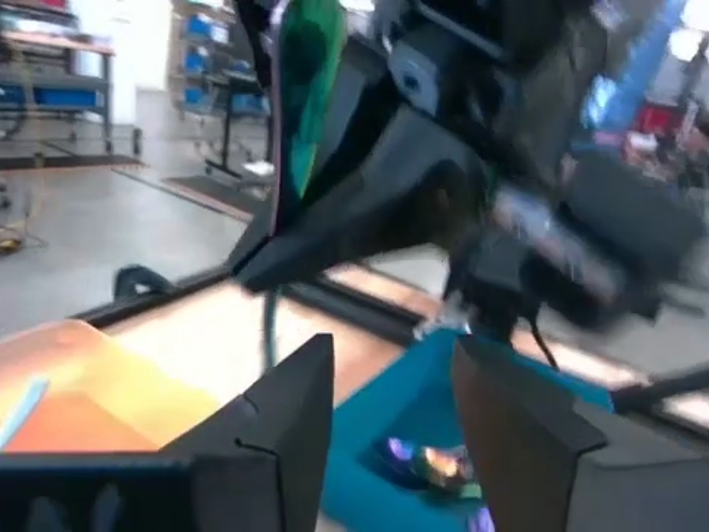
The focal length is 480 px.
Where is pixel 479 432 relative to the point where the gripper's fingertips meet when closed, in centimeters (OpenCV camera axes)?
(1.4, 1.1, -2.0)

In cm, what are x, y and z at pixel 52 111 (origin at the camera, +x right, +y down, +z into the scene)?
(-258.3, -131.9, 404.3)

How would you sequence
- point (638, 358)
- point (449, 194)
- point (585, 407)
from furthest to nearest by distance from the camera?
1. point (638, 358)
2. point (449, 194)
3. point (585, 407)

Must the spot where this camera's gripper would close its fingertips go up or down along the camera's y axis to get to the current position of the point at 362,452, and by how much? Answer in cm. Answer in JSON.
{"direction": "down", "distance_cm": 14.4}

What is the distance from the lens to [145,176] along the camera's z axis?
161.80 inches

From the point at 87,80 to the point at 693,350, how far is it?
497.6 cm

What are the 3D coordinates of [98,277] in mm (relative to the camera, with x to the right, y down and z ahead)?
(-1297, 57, 2397)

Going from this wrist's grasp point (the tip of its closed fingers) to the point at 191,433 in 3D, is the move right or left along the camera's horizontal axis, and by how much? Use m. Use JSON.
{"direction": "left", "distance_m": 0.031}

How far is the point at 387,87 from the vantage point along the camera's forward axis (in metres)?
0.168

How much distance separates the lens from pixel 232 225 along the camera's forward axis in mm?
3454

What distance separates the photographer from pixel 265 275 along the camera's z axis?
149mm

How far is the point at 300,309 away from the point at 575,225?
20.79 inches

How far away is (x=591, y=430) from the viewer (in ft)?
0.207

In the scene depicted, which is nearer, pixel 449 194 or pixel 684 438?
pixel 449 194

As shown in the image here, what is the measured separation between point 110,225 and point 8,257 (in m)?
0.701

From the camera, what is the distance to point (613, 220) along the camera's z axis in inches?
5.15

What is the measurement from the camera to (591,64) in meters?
0.183

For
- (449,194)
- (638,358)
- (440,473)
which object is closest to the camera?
(449,194)

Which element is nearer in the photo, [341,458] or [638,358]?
[341,458]

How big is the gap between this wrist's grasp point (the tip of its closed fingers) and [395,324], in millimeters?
534

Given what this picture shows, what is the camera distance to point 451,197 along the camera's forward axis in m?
0.149

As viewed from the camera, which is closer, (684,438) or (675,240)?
(675,240)

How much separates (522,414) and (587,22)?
163 millimetres

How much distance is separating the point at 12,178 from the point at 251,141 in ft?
7.519

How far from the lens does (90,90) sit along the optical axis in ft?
14.064

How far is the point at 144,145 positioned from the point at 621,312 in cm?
553.9

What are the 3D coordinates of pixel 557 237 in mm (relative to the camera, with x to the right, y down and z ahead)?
(64, -9, 151)
